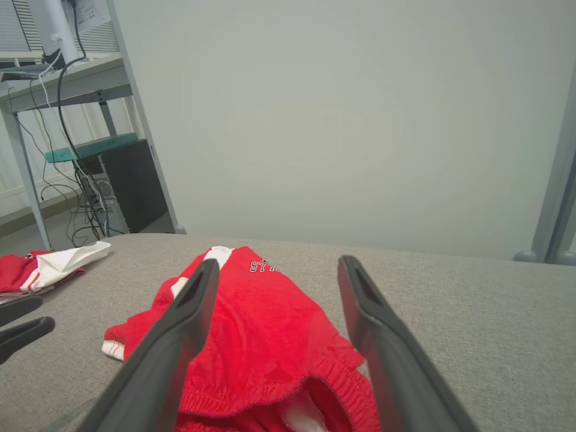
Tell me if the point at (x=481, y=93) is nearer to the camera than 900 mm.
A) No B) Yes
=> B) Yes
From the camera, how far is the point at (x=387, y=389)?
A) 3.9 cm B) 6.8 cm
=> B) 6.8 cm
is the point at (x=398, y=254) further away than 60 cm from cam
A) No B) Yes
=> A) No
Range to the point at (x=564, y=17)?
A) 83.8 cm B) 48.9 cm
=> B) 48.9 cm
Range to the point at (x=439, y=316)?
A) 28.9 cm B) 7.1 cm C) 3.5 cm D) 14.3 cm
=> A) 28.9 cm
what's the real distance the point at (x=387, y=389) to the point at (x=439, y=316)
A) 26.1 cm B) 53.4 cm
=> A) 26.1 cm
